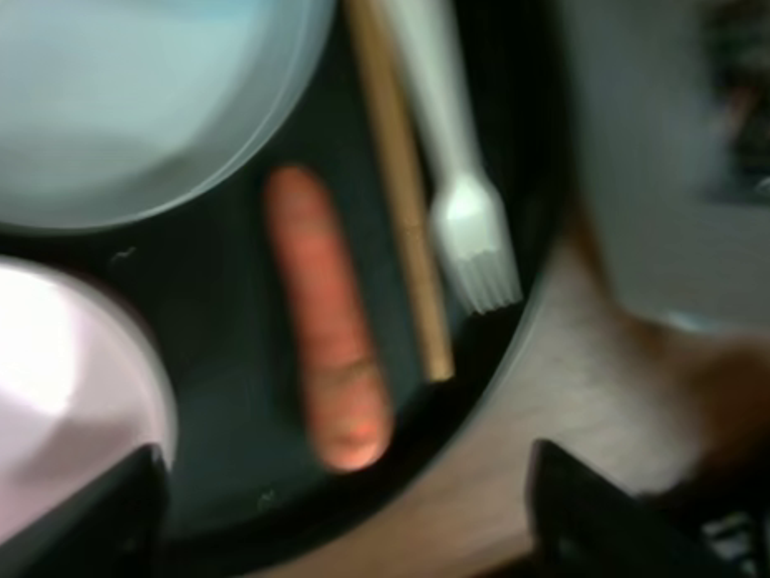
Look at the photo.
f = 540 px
my fingertips and the orange carrot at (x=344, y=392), less than 0.06 metres apart? (Y/N) Answer: N
Looking down the gripper's axis, how far ahead of the tips is the white fork? Answer in meters. Answer: 0.145
I'm the arm. In my wrist camera, how far is the wooden chopstick above or below where I'm pointing? Answer in meters. Answer: up: 0.031
The wooden chopstick, left or right of the fingertips, and how much? Answer in meters. Answer: right: 0.017
